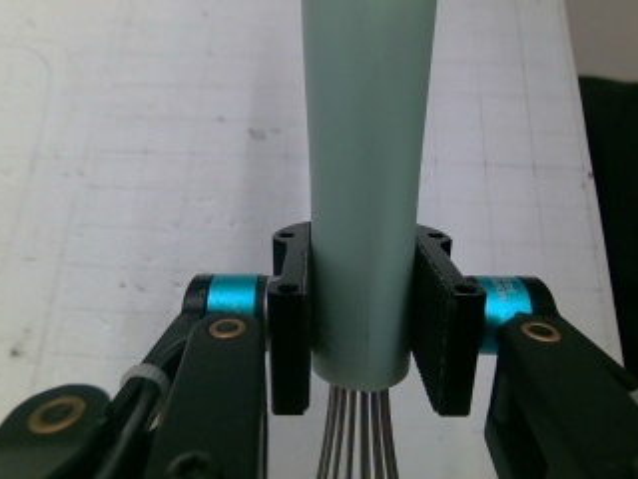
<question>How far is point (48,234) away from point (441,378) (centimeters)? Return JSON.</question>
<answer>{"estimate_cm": 19.6}</answer>
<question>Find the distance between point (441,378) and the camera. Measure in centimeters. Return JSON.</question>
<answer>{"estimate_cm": 7.8}</answer>
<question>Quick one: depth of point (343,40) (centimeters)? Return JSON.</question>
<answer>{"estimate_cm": 7.0}</answer>
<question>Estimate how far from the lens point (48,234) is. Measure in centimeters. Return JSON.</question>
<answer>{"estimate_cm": 20.2}</answer>
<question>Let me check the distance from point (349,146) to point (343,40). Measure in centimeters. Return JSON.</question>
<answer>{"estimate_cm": 1.7}</answer>
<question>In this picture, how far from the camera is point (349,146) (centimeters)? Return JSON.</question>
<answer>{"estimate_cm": 7.5}</answer>
